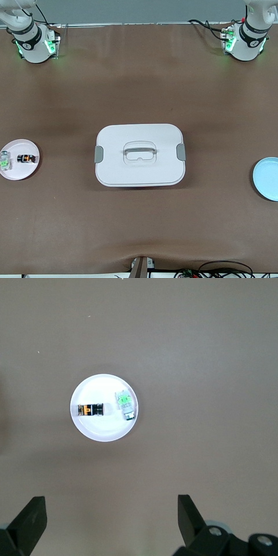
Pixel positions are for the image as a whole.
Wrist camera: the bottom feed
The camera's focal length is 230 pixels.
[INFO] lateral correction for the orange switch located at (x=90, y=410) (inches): left 3
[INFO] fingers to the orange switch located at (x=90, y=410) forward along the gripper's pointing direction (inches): 17
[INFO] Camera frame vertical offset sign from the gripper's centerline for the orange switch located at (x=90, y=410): up
